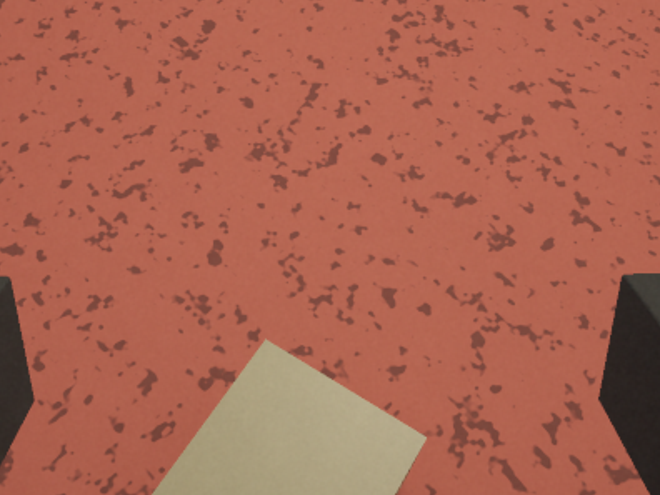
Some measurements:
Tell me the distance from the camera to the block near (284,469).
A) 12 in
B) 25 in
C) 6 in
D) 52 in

C)

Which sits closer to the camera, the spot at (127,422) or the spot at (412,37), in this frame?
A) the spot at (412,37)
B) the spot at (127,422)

B)

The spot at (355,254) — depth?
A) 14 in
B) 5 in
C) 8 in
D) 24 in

C)

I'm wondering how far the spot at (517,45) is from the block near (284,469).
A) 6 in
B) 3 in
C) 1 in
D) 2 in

A)

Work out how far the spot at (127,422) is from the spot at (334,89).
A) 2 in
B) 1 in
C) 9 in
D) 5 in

D)

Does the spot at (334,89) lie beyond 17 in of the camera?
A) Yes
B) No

B)

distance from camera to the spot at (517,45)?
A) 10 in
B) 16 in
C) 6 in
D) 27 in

A)

